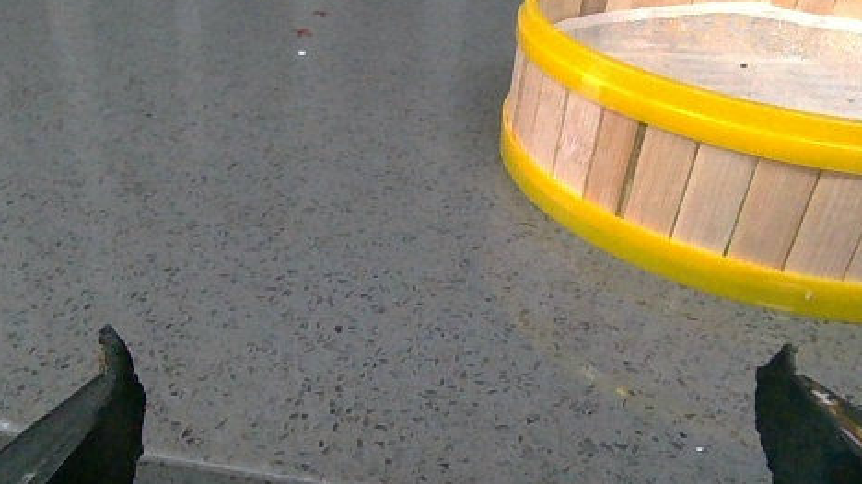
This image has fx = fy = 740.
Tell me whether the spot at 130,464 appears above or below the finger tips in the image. below
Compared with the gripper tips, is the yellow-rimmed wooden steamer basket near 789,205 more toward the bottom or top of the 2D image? top
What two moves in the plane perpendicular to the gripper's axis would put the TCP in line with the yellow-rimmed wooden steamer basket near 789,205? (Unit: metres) right 0.118m; down 0.035m
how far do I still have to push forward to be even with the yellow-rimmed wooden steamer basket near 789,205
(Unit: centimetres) 12.1cm
